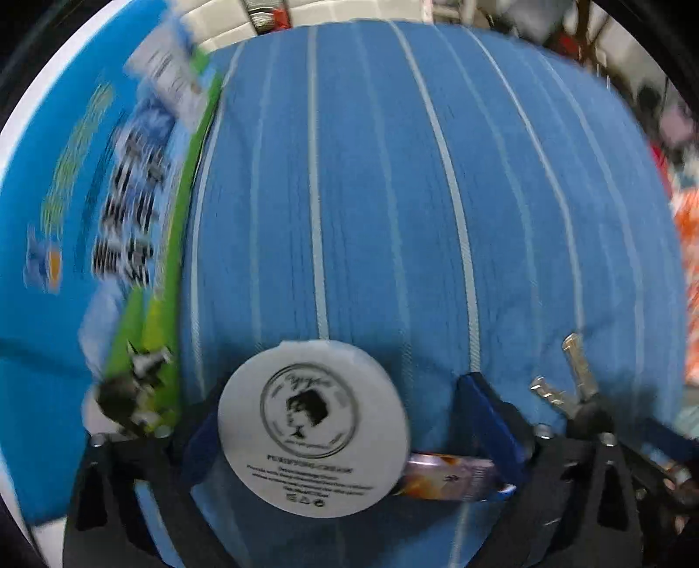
what depth is the round white cream jar at x=313, y=426 at
Measure in centimetres. Answer: The depth is 8.0 cm.
what depth is the spot at x=282, y=486 at
Measure in centimetres. Answer: The depth is 7.8 cm.
what depth is the small flat packet at x=450, y=479 at
Measure in centimetres. Answer: The depth is 9.3 cm.
what depth is the spot at x=224, y=246 at
Measure in centimetres. Answer: The depth is 12.3 cm.
what depth is the spot at x=263, y=476 at
Measure in centimetres. Answer: The depth is 7.9 cm.
